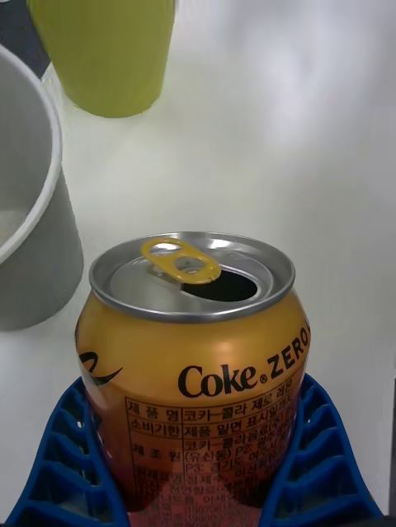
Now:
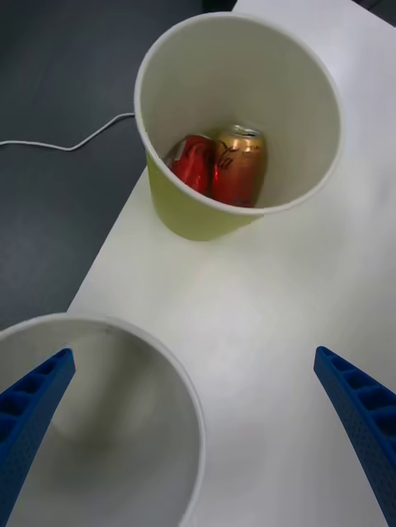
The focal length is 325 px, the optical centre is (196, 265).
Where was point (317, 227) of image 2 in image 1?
[242, 96]
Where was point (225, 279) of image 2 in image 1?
[150, 149]
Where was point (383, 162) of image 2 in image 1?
[301, 38]
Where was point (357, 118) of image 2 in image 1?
[267, 4]
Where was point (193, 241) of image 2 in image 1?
[110, 117]
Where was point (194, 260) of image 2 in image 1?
[113, 134]
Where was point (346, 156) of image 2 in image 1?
[262, 35]
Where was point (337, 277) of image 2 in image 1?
[272, 139]
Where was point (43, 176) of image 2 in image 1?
out of view
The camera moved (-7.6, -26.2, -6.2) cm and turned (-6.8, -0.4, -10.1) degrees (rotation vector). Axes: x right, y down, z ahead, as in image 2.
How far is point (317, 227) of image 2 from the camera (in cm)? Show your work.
Same point in image 1: (242, 96)
Lens distortion: small
Corrected for the turn = (242, 96) rotated by (6.8, 0.4, 10.1) degrees = (282, 56)
Parallax in y = 56 - 227 = -171 px
Pixels from centre = 56 - 265 = -209 px
Depth = (focal length * move down - pixels from centre * move ahead) / parallax = (325 * (-26.2) - (-209) * (-6.2)) / (-171) = (-8515 - 1295.8) / (-171) = -9810.8 / (-171) = 57.4 cm
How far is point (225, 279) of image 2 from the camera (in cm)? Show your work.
Same point in image 1: (150, 149)
Lens distortion: small
Corrected for the turn = (150, 149) rotated by (6.8, 0.4, 10.1) degrees = (176, 97)
Parallax in y = 97 - 279 = -182 px
Pixels from centre = 97 - 265 = -168 px
Depth = (focal length * move down - pixels from centre * move ahead) / parallax = (325 * (-26.2) - (-168) * (-6.2)) / (-182) = (-8515 - 1041.6) / (-182) = -9556.6 / (-182) = 52.5 cm
